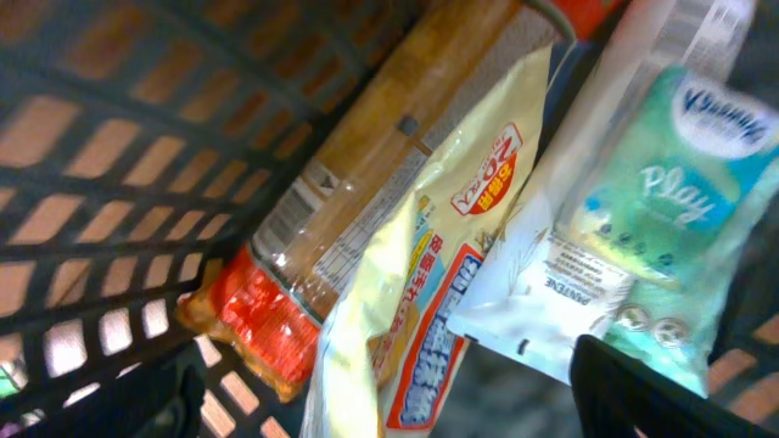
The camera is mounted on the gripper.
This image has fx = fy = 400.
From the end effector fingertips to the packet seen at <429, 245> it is 7.0 centimeters.
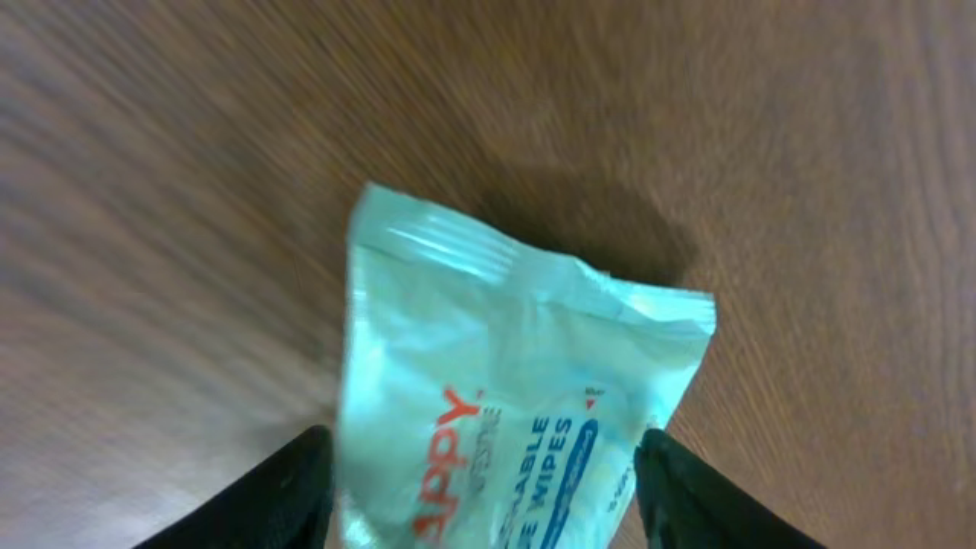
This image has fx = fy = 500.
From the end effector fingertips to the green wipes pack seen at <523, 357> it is 2.0 centimeters.
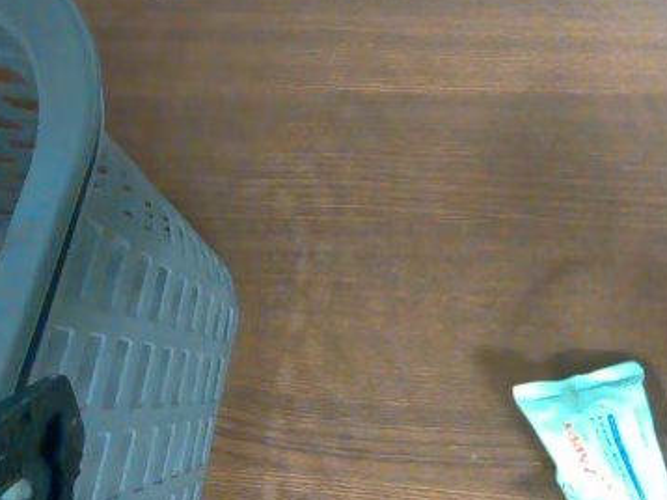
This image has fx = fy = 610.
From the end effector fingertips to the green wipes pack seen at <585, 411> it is 31.1 centimeters.
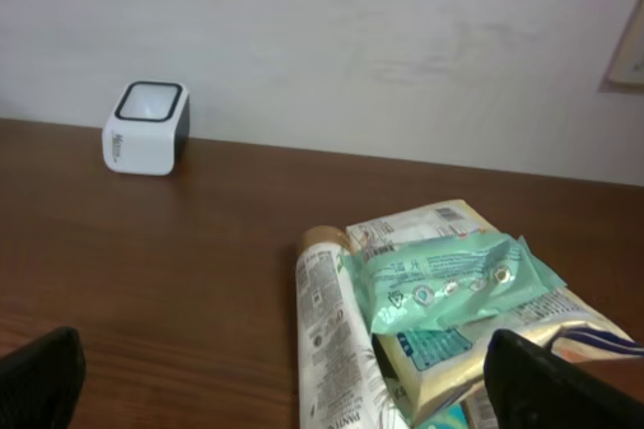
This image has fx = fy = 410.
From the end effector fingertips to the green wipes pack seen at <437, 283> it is 19.2 centimeters.
